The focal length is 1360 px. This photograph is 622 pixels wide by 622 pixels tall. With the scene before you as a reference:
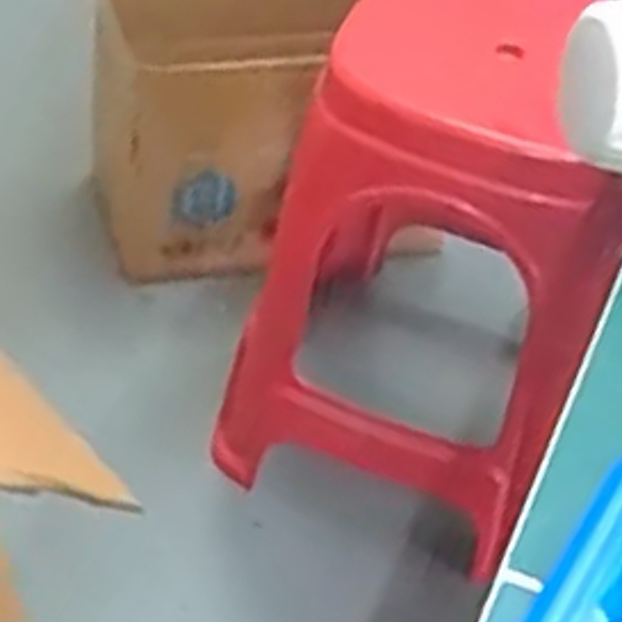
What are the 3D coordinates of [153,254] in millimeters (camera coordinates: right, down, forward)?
(-171, -61, 1493)

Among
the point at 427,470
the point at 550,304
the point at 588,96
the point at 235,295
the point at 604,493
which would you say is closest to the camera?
the point at 604,493

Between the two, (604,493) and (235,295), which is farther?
(235,295)

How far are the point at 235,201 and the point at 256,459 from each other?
29.4cm

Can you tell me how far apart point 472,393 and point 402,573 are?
0.253 metres

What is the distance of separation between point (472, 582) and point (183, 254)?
20.03 inches

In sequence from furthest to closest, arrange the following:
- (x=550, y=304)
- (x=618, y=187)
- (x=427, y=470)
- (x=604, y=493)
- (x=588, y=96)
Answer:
(x=427, y=470)
(x=550, y=304)
(x=618, y=187)
(x=588, y=96)
(x=604, y=493)

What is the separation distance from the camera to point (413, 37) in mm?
1208

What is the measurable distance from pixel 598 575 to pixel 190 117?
3.825 ft

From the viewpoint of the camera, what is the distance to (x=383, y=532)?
50.02 inches

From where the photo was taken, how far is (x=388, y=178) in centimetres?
110.5

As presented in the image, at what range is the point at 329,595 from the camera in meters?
1.273

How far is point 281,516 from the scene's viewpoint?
52.24 inches

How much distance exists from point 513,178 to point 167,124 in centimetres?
49.9

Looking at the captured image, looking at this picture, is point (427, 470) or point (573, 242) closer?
point (573, 242)

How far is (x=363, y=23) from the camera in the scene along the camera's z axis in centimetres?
122.5

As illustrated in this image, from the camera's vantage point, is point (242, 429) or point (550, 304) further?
point (242, 429)

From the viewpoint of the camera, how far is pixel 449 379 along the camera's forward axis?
1.441m

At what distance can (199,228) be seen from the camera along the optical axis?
1.479 meters

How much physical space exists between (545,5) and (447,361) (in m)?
0.438

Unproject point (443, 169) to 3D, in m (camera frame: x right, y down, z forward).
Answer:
(0.103, -0.110, 1.070)

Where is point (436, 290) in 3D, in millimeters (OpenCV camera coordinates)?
(150, -24, 1630)

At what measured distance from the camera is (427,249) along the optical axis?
1.624 m
